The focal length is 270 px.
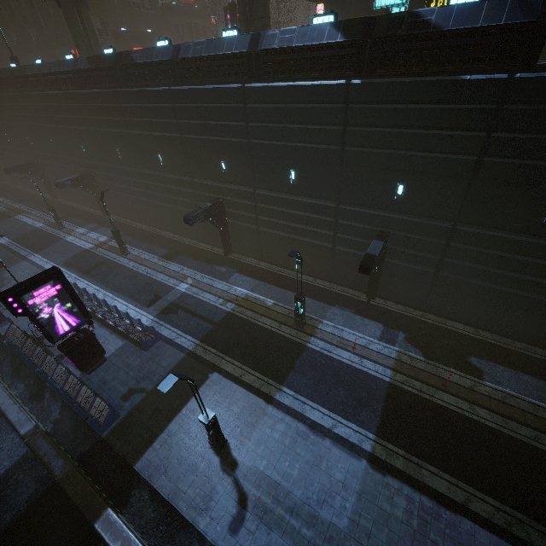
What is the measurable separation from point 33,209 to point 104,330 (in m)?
28.5

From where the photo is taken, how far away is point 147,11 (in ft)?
125

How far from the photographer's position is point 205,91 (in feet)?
54.2

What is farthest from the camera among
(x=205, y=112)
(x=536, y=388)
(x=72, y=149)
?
(x=72, y=149)

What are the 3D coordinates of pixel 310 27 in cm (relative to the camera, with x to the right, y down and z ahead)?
(179, -1154, 1284)

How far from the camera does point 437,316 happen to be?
16578mm

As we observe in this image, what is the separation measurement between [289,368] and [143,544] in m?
8.49

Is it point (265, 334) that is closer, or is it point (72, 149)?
point (265, 334)

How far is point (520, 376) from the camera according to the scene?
13.2 m

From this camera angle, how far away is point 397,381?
527 inches

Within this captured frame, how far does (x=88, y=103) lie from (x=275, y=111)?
1878cm

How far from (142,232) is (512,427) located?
30.2 meters

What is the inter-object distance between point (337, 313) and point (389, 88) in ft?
39.0

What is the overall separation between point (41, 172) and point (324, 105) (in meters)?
38.5

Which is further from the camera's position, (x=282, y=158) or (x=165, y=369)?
(x=282, y=158)

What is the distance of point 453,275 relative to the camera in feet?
48.3

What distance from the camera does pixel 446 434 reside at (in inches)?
450

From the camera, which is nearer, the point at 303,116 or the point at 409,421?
the point at 409,421

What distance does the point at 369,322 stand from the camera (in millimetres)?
16516

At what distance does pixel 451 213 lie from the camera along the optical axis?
13.3 m

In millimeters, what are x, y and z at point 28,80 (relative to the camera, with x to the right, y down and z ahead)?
(-24173, -19027, 27000)

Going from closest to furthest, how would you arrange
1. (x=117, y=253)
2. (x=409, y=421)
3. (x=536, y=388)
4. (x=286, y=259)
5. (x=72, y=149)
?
(x=409, y=421) < (x=536, y=388) < (x=286, y=259) < (x=117, y=253) < (x=72, y=149)

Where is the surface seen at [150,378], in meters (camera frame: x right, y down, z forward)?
(-6.44, 5.54, 14.36)
